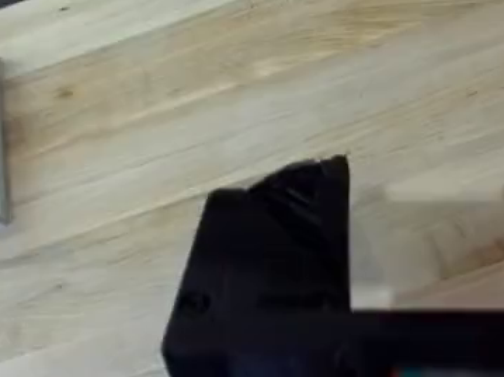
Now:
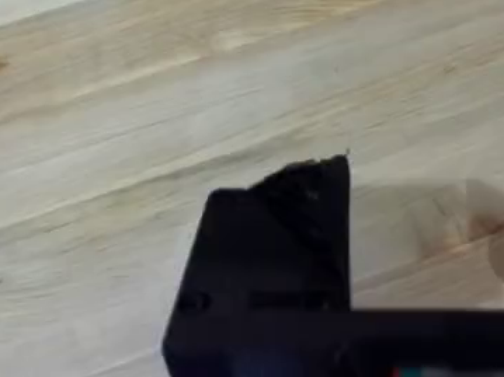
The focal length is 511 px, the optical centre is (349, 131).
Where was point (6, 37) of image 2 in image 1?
[72, 68]
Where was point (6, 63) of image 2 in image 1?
[72, 92]
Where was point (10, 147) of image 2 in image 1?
[73, 167]
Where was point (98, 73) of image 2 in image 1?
[148, 100]
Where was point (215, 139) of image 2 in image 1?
[248, 161]
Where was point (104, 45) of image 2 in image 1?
[154, 75]
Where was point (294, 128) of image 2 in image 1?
[320, 150]
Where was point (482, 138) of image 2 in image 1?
[503, 161]
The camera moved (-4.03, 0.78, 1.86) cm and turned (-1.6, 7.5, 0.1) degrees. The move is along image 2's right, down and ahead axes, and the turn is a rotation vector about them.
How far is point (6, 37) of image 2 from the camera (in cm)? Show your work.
Same point in image 1: (72, 68)
Lens distortion: small
With the camera's turn undone = (72, 68) rotated by (1.6, -7.5, -0.1) degrees = (-23, 48)
Disparity in x = -23 - 6 = -29 px
Pixels from centre = -23 - 349 = -372 px
Depth = (focal length * move right - pixels from centre * move ahead) / disparity = (511 * (-4.03) - (-372) * 1.86) / (-29) = (-2059.33 - (-691.92)) / (-29) = -1367.41 / (-29) = 47.2 cm
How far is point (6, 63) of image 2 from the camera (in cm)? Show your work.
Same point in image 1: (72, 92)
Lens distortion: small
With the camera's turn undone = (72, 92) rotated by (1.6, -7.5, -0.1) degrees = (-23, 74)
Disparity in x = -23 - 6 = -29 px
Pixels from centre = -23 - 349 = -372 px
Depth = (focal length * move right - pixels from centre * move ahead) / disparity = (511 * (-4.03) - (-372) * 1.86) / (-29) = (-2059.33 - (-691.92)) / (-29) = -1367.41 / (-29) = 47.2 cm
